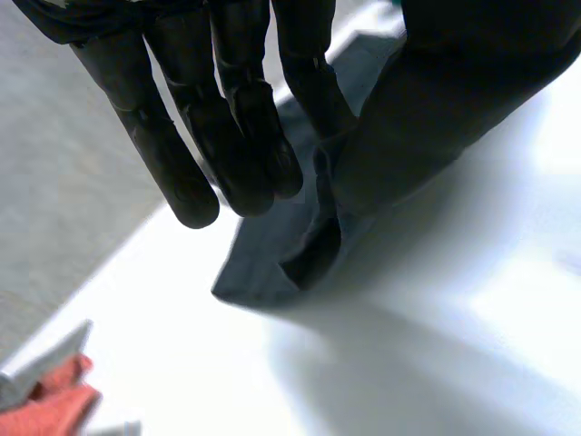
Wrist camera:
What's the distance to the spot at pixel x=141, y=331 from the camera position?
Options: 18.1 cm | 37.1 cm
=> 37.1 cm
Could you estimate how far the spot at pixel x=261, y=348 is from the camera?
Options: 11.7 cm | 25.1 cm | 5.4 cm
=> 25.1 cm
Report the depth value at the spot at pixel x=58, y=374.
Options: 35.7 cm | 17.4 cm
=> 35.7 cm
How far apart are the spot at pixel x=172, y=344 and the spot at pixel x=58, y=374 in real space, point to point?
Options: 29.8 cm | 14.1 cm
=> 14.1 cm
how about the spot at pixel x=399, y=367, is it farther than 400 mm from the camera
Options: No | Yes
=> No
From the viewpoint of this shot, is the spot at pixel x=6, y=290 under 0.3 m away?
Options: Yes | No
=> No
